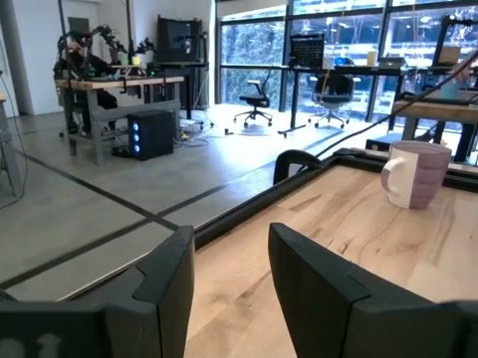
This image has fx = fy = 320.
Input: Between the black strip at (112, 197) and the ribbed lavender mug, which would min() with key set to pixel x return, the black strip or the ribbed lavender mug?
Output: the black strip
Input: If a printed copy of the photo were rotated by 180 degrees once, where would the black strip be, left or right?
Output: right
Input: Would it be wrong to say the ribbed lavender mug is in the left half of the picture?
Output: yes
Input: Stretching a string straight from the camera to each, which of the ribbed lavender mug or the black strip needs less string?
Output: the ribbed lavender mug
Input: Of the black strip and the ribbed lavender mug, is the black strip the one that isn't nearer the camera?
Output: yes
